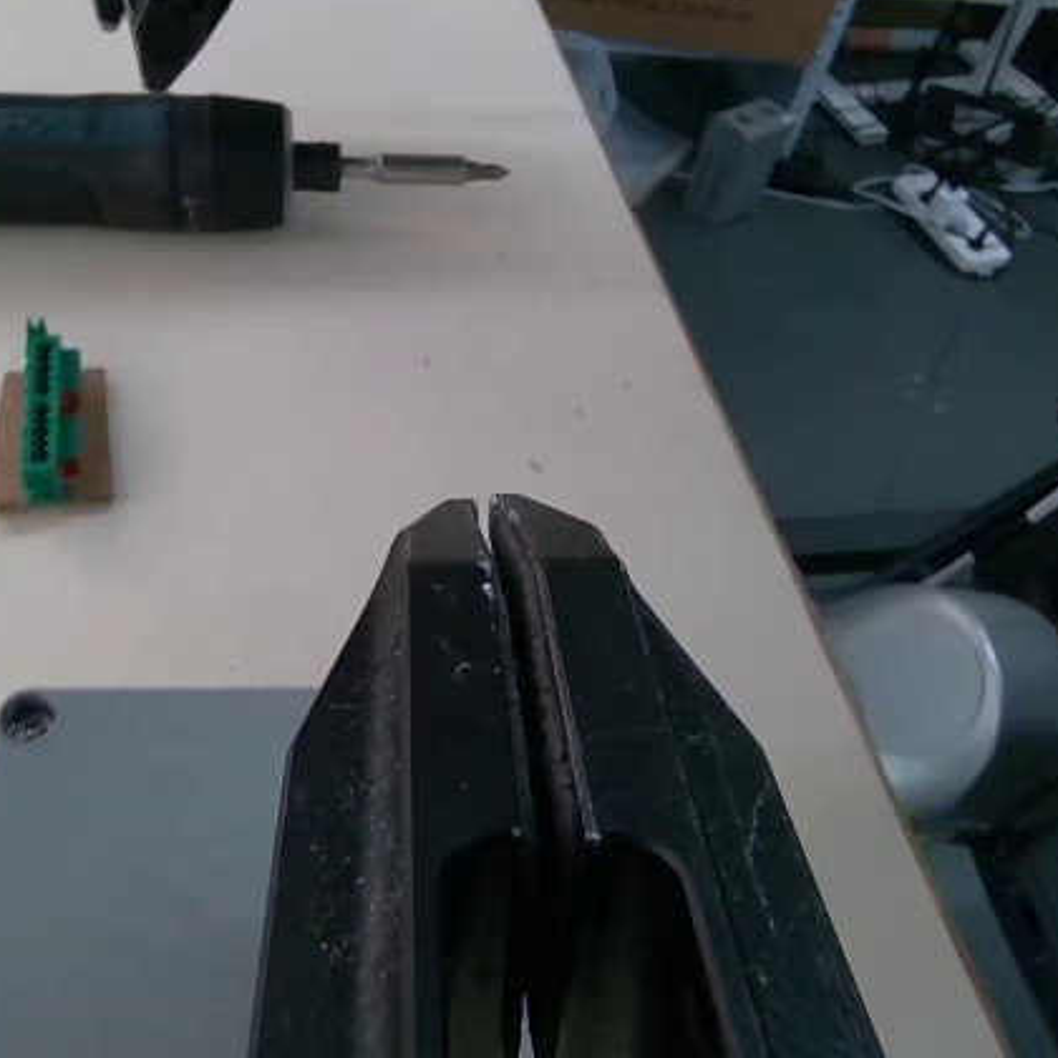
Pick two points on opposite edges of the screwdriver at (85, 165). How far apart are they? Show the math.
True size ≈ 3.6 cm
Edges: (85, 223), (87, 97)
Size in pixels = sqrt((87 - 85)^2 + (223 - 97)^2) = 126 px
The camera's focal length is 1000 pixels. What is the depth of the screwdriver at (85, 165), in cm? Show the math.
Depth = focal length * true size / size in pixels = 1000 * 3.6 / 126 = 28.6 cm
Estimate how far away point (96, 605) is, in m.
0.223
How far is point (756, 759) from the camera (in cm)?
6.3
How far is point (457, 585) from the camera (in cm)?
7.4
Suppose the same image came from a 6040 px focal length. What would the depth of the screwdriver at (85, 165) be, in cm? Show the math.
Depth = focal length * true size / size in pixels = 6040 * 3.6 / 126 = 172.6 cm
